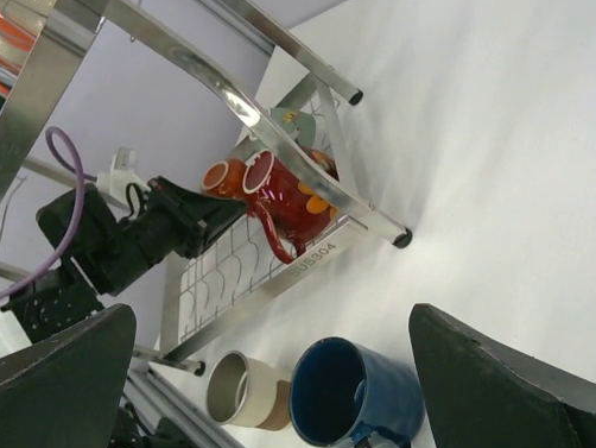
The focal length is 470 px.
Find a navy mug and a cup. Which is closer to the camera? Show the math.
Navy mug: at (371, 404), depth ≈ 35.0 cm
Cup: at (247, 392), depth ≈ 46.4 cm
Compare the depths: 35.0 < 46.4
Closer to the camera: navy mug
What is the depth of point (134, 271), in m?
0.522
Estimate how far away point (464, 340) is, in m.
0.109
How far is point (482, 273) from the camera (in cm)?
40.8
